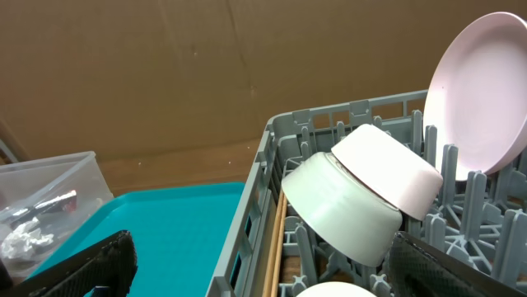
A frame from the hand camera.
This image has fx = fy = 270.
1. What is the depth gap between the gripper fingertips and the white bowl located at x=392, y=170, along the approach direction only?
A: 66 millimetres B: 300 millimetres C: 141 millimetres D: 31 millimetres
C
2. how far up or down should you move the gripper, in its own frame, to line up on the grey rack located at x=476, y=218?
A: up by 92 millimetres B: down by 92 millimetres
B
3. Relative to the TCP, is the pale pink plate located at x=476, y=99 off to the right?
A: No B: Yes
B
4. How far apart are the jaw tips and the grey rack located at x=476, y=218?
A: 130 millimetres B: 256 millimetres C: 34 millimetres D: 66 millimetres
B
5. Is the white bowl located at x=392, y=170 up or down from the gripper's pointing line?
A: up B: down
B
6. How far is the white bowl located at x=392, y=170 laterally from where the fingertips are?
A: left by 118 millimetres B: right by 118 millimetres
B
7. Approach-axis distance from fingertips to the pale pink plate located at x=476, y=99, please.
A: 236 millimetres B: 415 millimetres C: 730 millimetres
A
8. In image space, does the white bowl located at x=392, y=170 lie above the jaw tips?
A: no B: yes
B
